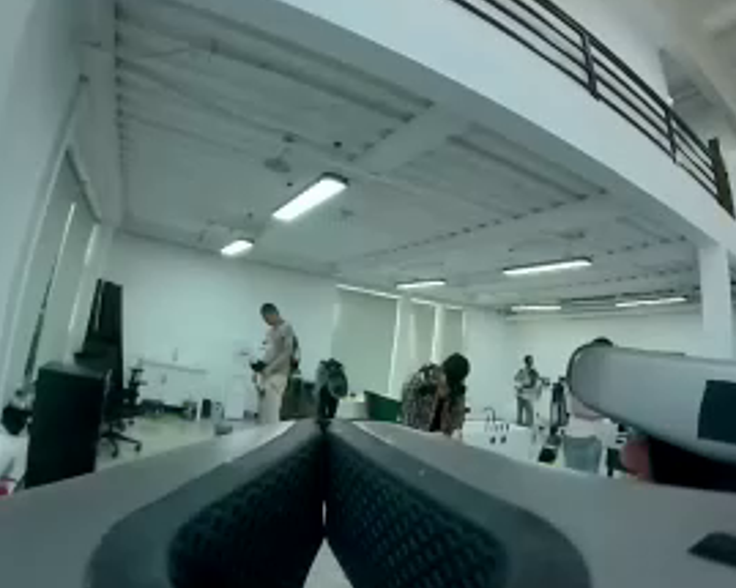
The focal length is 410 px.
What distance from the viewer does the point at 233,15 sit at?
130.3cm

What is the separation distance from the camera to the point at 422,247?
524.3cm

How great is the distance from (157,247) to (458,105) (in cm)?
485.7

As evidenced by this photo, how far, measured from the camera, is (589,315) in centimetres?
691.6

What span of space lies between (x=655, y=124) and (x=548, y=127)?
212.8 centimetres

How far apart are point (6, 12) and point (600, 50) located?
3.725 meters

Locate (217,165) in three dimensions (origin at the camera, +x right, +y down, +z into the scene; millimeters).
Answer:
(-1330, -1127, 3365)

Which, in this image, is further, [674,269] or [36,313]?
[674,269]

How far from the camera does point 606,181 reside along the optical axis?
98.31 inches

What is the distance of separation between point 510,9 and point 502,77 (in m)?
0.927

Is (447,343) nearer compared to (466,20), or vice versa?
(466,20)

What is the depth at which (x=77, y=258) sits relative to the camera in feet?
13.252

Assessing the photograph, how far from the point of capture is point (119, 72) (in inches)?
79.54

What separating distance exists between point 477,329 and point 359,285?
204.8 centimetres

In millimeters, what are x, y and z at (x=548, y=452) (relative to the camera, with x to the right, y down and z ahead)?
(1497, 1335, 3334)

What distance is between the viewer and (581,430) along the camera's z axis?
127.58 inches

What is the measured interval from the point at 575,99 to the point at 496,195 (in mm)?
1323

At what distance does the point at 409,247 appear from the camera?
5339 mm

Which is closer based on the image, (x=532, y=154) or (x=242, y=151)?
(x=532, y=154)

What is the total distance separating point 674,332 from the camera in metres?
5.970

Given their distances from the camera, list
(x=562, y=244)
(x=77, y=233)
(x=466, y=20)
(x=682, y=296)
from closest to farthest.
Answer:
(x=466, y=20)
(x=77, y=233)
(x=562, y=244)
(x=682, y=296)

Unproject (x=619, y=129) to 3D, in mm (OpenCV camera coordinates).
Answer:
(1723, -1035, 2458)

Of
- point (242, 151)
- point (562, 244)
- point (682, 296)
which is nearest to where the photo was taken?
point (242, 151)
